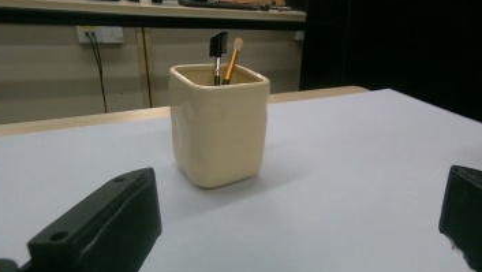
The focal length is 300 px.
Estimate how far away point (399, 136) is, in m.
0.481
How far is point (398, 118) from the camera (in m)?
0.553
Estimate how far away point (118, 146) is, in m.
0.363
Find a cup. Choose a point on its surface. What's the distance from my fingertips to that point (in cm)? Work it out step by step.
Where the fingertips would meet: at (298, 175), depth ≈ 11.2 cm
Cup: at (219, 112), depth ≈ 26.2 cm
Forward = object depth − fingertip depth = 26.2 − 11.2 = 15.0 cm
Right of the fingertips ≈ -5.6 cm
Down from the fingertips ≈ -4.7 cm
Total distance = √(forward² + right² + down²) = √(15.0² + (-5.6)² + (-4.7)²) = 16.7 cm
